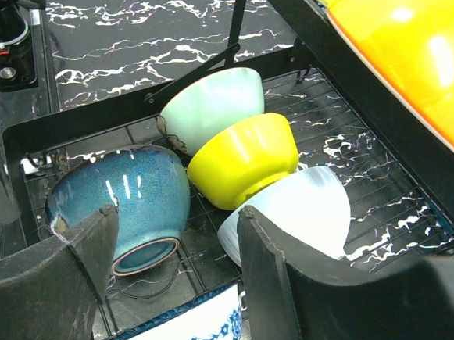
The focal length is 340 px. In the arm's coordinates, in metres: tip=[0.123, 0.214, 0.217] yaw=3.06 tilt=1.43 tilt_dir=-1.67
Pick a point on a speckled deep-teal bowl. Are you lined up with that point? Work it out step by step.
Speckled deep-teal bowl: pixel (131, 176)
Going straight down, the gripper lands at: (171, 302)
Offset right in the picture ≈ -0.031 m
Offset up in the picture ≈ 0.064 m
Picture right, in the arm's axes = (cos(yaw), sin(yaw)) = (cos(3.06), sin(3.06)) = (-0.997, 0.082)
Picture up, in the arm's axes = (-sin(yaw), cos(yaw)) = (-0.082, -0.997)
Move = offset right × picture right + offset up × picture up = -0.031 × (-0.997, 0.082) + 0.064 × (-0.082, -0.997) = (0.026, -0.066) m
New position = tip + move = (0.123, 0.214) + (0.026, -0.066) = (0.149, 0.148) m
Distance to move = √(0.026² + (-0.066)²) = 0.071 m
Lined up (within 0.02 m)? 0.071 ≥ 0.02, so no
